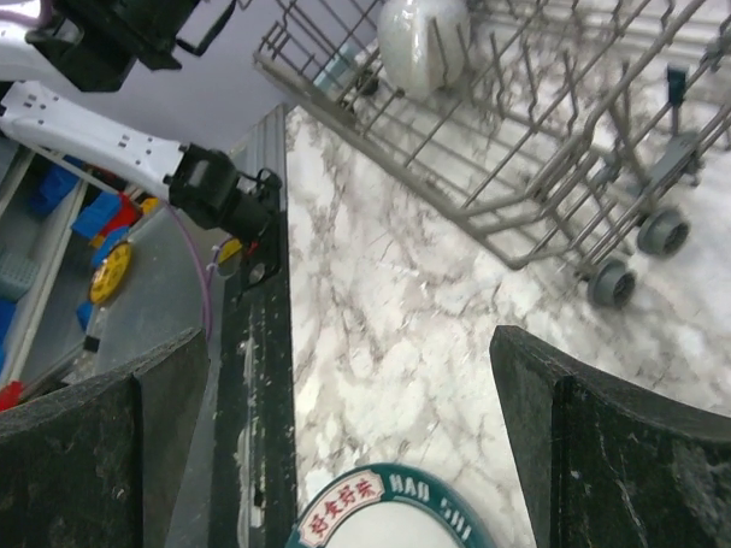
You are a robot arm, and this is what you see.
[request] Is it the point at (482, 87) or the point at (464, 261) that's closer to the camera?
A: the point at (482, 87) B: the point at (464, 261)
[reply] B
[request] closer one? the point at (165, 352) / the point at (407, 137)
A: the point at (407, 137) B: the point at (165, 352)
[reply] B
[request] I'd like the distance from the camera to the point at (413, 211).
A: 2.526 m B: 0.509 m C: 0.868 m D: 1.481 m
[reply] B
